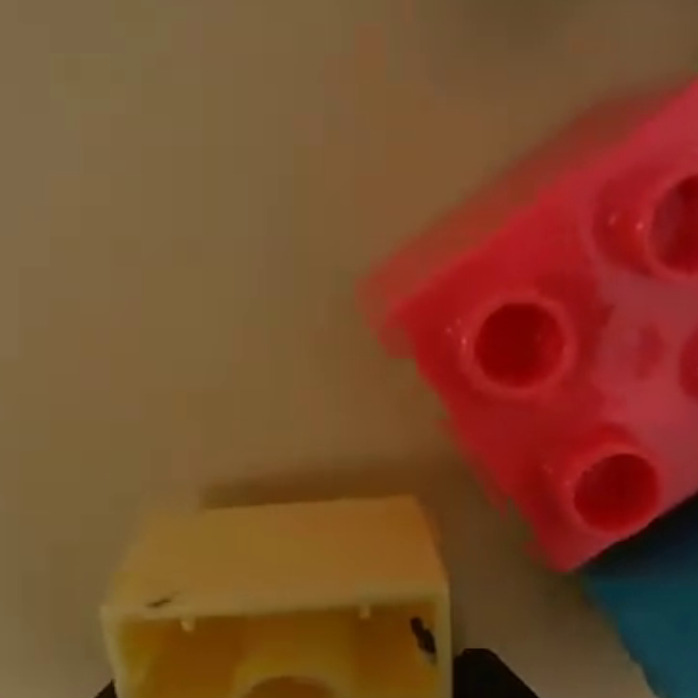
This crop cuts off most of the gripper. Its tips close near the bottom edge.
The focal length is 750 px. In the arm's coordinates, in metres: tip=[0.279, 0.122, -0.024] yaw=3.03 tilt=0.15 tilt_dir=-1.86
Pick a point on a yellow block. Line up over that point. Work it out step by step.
Yellow block: pixel (296, 697)
Going straight down, the gripper lands at: (313, 696)
Error right in the picture ≈ -0.002 m
Error up in the picture ≈ 0.013 m
Picture right, in the arm's axes = (cos(yaw), sin(yaw)) = (cos(3.03), sin(3.03)) = (-0.994, 0.111)
Picture up, in the arm's axes = (-sin(yaw), cos(yaw)) = (-0.111, -0.994)
Move = error right · picture right + error up · picture up = -0.002 · (-0.994, 0.111) + 0.013 · (-0.111, -0.994) = (0.001, -0.013) m
Goal = tip + move = (0.279, 0.122) + (0.001, -0.013) = (0.280, 0.109) m
Distance to move = √(0.001² + (-0.013)²) = 0.013 m
Lined up already (within 0.02 m)? 0.013 < 0.02, so yes
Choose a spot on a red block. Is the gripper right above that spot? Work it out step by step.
Red block: pixel (636, 315)
Going straight down, the gripper lands at: (313, 696)
Error right in the picture ≈ 0.026 m
Error up in the picture ≈ 0.051 m
Picture right, in the arm's axes = (cos(yaw), sin(yaw)) = (cos(3.03), sin(3.03)) = (-0.994, 0.111)
Picture up, in the arm's axes = (-sin(yaw), cos(yaw)) = (-0.111, -0.994)
Move = error right · picture right + error up · picture up = 0.026 · (-0.994, 0.111) + 0.051 · (-0.111, -0.994) = (-0.032, -0.048) m
Goal = tip + move = (0.279, 0.122) + (-0.032, -0.048) = (0.247, 0.074) m
Distance to move = √((-0.032)² + (-0.048)²) = 0.058 m
Lined up (within 0.02 m)? 0.058 ≥ 0.02, so no
